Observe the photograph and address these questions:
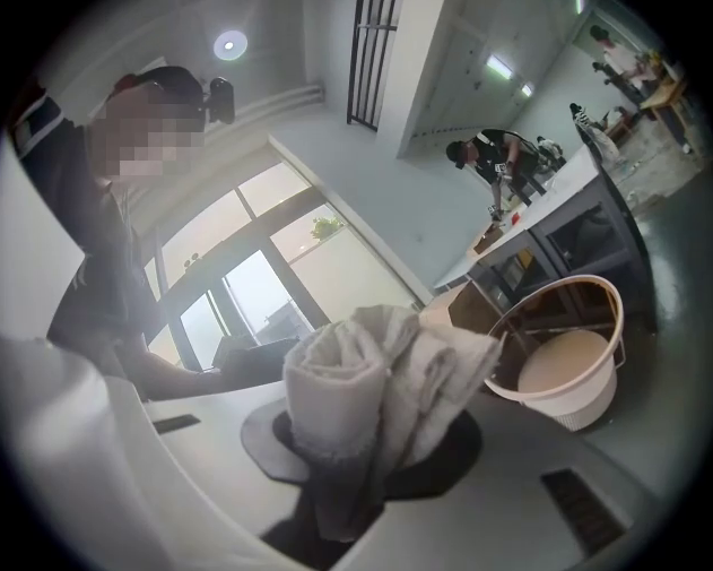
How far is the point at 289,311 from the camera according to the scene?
5.849 ft

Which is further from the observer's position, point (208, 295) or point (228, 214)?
point (228, 214)

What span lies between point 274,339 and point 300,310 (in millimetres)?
424

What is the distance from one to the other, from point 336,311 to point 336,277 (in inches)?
15.34

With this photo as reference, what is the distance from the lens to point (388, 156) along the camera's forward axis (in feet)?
7.121

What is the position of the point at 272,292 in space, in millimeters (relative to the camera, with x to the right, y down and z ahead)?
(-951, 76, 1836)

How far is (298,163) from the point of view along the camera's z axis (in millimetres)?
2167

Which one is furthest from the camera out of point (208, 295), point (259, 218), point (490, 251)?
point (259, 218)

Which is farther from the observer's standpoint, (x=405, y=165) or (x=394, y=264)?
(x=405, y=165)

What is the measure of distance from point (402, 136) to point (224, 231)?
2783 mm

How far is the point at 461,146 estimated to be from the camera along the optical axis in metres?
1.141

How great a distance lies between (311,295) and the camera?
6.044 feet

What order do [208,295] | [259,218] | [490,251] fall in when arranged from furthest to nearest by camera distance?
[259,218]
[208,295]
[490,251]

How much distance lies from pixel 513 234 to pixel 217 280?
109.01 inches

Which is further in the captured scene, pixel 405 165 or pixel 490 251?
pixel 405 165

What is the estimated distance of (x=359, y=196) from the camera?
6.258ft

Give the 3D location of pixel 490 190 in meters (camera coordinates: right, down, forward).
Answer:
(2.233, -1.602, 2.180)

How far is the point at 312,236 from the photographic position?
6.900 feet

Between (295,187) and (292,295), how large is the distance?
1.669m

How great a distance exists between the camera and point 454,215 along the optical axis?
191.4cm

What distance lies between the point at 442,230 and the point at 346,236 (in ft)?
3.854

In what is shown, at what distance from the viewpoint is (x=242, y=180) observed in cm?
233.0

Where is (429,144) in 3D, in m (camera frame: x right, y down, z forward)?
(1.292, -2.538, 2.393)
